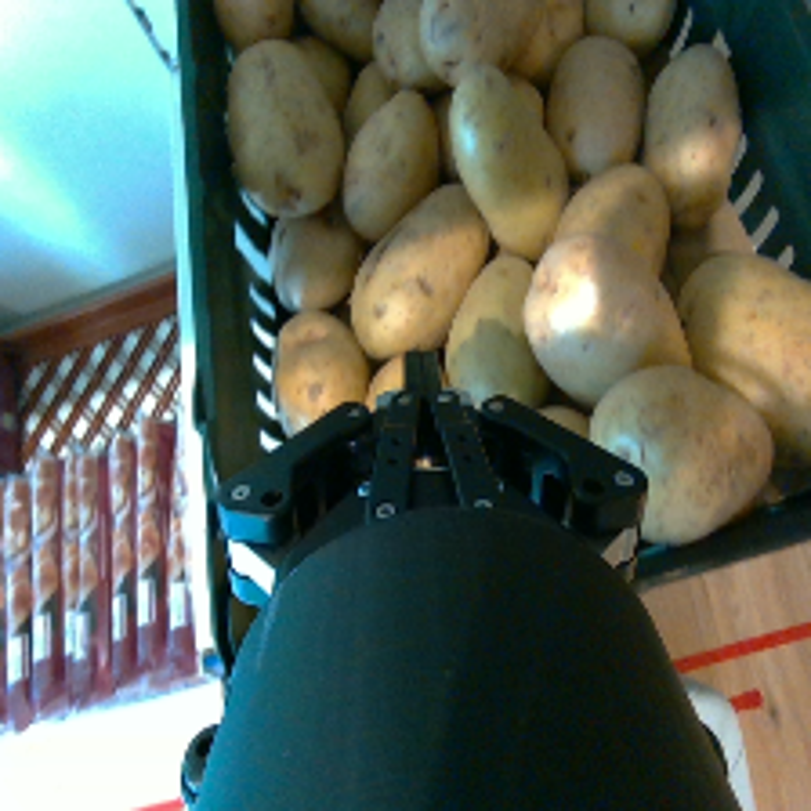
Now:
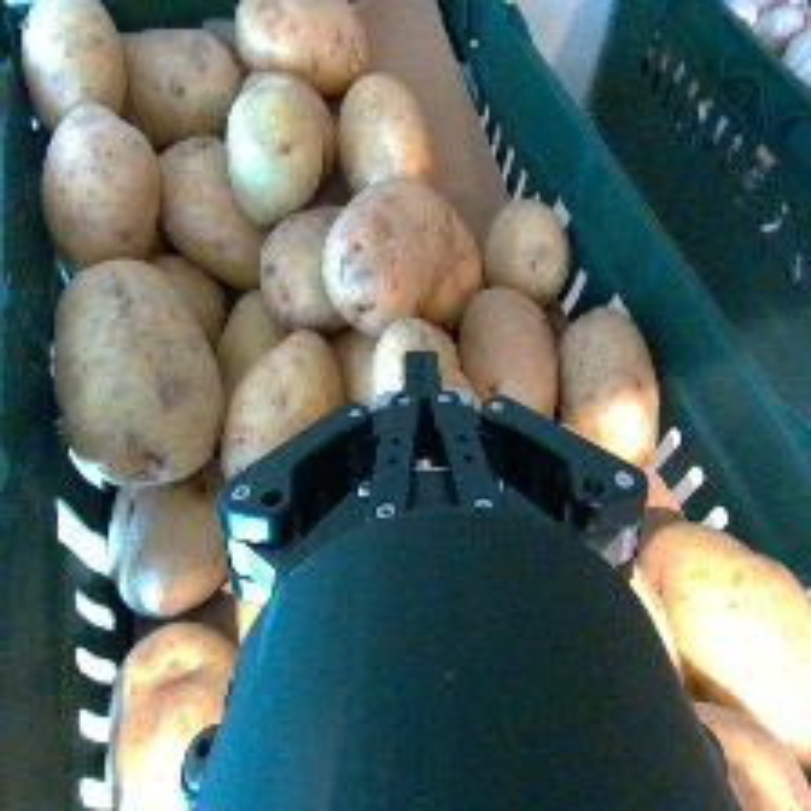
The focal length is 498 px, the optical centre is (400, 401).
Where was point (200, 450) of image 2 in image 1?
[326, 188]
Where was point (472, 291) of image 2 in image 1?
[569, 42]
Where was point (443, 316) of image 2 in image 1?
[539, 71]
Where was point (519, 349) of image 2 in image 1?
[600, 96]
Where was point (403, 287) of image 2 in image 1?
[486, 41]
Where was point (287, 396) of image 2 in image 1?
[389, 144]
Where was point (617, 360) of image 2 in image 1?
[694, 98]
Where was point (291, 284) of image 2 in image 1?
[397, 49]
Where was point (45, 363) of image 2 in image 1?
[221, 124]
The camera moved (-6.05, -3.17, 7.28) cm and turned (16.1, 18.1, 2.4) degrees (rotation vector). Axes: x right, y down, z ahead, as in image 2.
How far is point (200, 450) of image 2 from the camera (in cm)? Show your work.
Match in image 1: (326, 188)
Lens distortion: too large to triangulate
Depth ≈ 27.0 cm
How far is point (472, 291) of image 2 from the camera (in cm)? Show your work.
Match in image 1: (569, 42)
Lens distortion: too large to triangulate
Depth ≈ 36.7 cm
